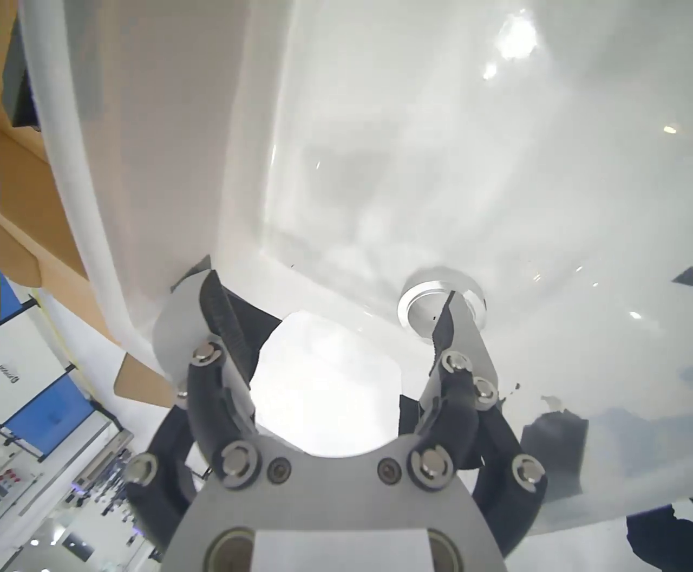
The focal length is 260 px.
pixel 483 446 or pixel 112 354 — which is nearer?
pixel 483 446

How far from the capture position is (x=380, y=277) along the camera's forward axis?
0.552ft

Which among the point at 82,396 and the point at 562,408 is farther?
the point at 82,396

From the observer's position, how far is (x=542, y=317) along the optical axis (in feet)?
0.470

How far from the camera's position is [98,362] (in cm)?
278.0

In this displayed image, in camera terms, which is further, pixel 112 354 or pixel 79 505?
pixel 79 505

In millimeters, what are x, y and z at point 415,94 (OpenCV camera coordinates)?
(35, -85, 110)

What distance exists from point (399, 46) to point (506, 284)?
0.127 metres

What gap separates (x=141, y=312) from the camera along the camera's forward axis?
0.401ft

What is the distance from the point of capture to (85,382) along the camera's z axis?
3479 millimetres

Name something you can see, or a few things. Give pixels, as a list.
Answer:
- white bin (162, 135)

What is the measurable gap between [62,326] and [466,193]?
12.678ft

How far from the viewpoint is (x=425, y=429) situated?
6.8cm

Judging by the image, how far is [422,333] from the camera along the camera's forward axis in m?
0.174

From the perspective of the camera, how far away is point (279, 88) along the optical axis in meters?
0.126

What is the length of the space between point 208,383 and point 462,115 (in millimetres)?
142

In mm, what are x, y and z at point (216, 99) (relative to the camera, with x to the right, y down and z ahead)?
(-56, -89, 117)

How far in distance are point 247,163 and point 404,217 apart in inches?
3.90
